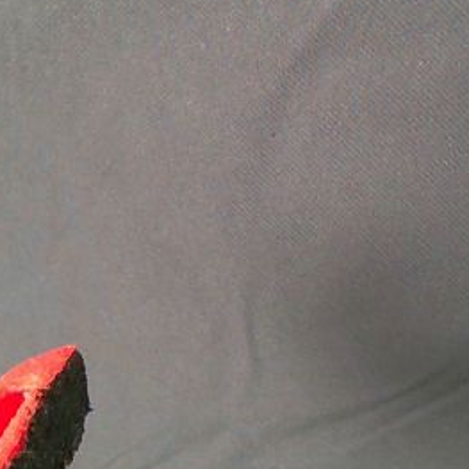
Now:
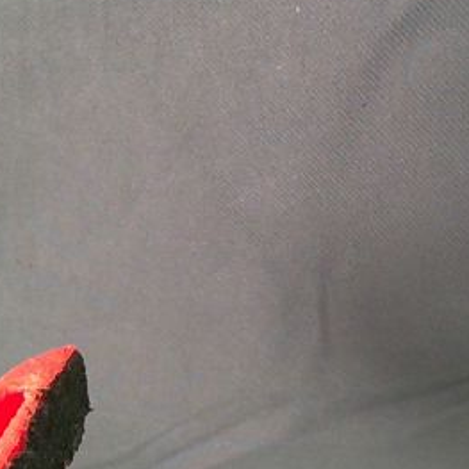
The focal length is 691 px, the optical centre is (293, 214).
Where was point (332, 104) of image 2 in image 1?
[243, 135]
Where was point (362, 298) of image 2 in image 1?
[287, 322]
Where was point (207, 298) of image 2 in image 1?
[138, 329]
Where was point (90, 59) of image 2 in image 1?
[8, 102]
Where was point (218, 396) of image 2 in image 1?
[156, 426]
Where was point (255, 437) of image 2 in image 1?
[196, 465]
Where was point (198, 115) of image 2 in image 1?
[116, 151]
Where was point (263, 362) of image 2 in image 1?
[196, 390]
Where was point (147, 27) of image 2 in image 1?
[60, 69]
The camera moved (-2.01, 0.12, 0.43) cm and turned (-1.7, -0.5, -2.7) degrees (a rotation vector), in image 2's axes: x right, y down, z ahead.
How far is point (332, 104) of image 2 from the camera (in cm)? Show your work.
Same point in image 1: (243, 135)
Lens distortion: small
Corrected for the turn = (243, 135) rotated by (1.7, 0.5, 2.7) degrees = (253, 112)
Shift in x = 253 - 332 = -79 px
Pixels from centre = 253 - 293 = -40 px
Depth = (focal length * move right - pixels from centre * move ahead) / shift = (691 * (-2.01) - (-40) * 0.43) / (-79) = (-1388.91 - (-17.2)) / (-79) = -1371.71 / (-79) = 17.4 cm
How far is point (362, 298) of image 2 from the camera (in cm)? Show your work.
Same point in image 1: (287, 322)
Lens distortion: small
Corrected for the turn = (287, 322) rotated by (1.7, 0.5, 2.7) degrees = (288, 301)
Shift in x = 288 - 362 = -74 px
Pixels from centre = 288 - 293 = -5 px
Depth = (focal length * move right - pixels from centre * move ahead) / shift = (691 * (-2.01) - (-5) * 0.43) / (-74) = (-1388.91 - (-2.15)) / (-74) = -1386.76 / (-74) = 18.7 cm
